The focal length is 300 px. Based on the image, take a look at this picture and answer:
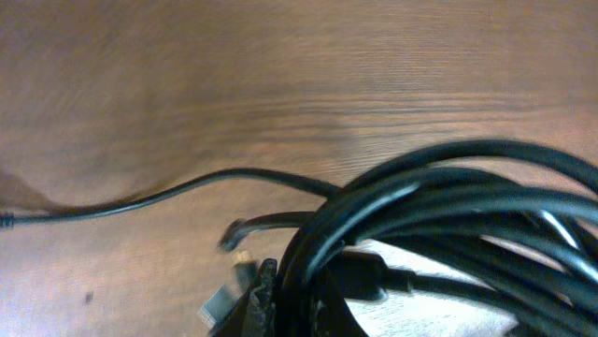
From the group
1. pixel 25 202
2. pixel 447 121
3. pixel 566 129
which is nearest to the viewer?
pixel 25 202

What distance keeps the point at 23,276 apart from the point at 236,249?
0.445 feet

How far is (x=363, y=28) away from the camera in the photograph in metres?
0.254

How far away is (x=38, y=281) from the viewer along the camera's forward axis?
7.73 inches

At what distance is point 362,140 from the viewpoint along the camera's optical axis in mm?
260

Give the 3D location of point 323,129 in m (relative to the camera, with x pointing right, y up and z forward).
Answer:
(0.019, 0.032, 0.249)

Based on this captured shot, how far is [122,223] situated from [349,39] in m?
0.223

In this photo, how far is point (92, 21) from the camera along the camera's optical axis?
0.197 m

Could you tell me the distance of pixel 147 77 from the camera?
0.208m

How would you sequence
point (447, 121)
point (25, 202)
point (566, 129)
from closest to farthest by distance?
point (25, 202) → point (447, 121) → point (566, 129)

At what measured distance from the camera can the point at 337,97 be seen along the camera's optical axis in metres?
0.251

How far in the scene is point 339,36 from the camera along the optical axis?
248 millimetres

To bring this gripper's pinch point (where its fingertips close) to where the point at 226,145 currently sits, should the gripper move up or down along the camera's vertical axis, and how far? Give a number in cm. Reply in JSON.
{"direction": "up", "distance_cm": 5.1}

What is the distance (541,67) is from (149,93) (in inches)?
14.94

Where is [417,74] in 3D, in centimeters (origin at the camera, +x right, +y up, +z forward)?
(10.5, 8.5, 27.2)

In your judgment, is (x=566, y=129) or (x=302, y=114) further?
(x=566, y=129)

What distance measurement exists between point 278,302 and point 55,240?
0.195 metres

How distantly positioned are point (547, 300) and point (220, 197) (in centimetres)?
19.3

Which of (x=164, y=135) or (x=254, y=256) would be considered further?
(x=254, y=256)

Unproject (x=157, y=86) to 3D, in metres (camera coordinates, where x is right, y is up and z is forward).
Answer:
(-0.100, 0.058, 0.211)

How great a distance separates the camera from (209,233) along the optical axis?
227 mm

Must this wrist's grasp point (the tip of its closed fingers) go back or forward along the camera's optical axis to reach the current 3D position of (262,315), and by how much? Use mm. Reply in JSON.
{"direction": "back", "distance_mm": 33}

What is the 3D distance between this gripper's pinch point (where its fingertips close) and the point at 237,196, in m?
0.145

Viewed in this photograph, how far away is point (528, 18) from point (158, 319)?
1.436 feet

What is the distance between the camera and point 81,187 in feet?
0.658

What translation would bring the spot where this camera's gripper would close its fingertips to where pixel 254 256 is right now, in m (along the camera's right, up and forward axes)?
(-0.035, -0.034, 0.143)

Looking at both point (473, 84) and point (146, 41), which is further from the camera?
point (473, 84)
